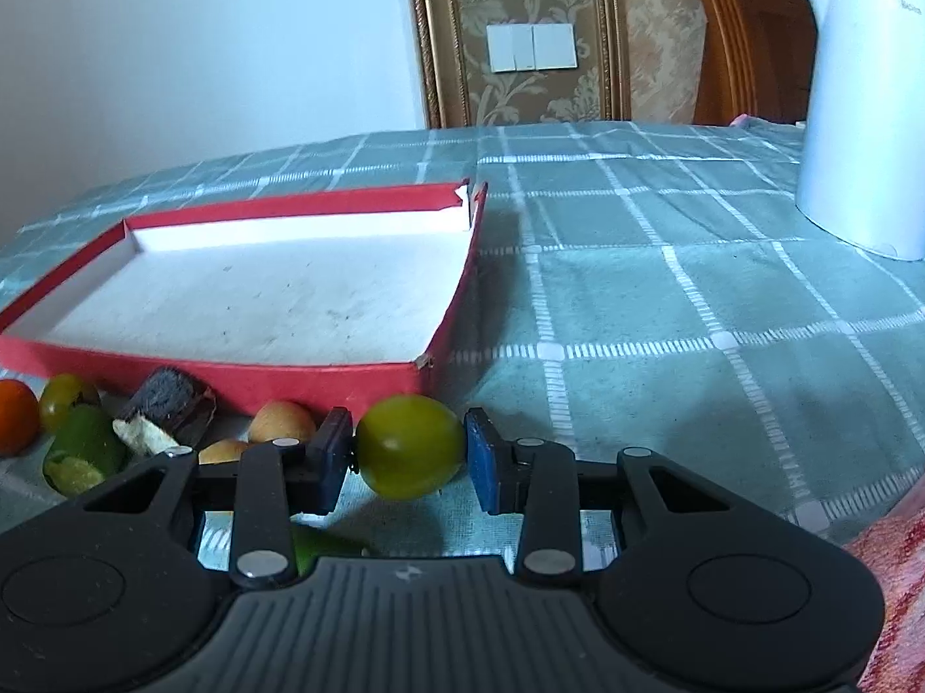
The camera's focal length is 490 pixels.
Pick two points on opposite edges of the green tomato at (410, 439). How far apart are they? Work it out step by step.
Real span ≈ 2.7 cm
Opposite edges: (410, 394), (410, 498)
Apparent span = 498 − 394 = 104 px
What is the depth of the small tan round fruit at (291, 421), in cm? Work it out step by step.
Real span ≈ 2.3 cm
Opposite edges: (251, 422), (313, 421)
Apparent span = √((313 − 251)² + (422 − 421)²) = 62 px
Depth = focal length × real span ÷ apparent span = 490 × 2.3 ÷ 62 = 18.2 cm
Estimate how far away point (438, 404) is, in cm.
12.3
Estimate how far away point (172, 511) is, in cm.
6.6
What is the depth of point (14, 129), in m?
0.76
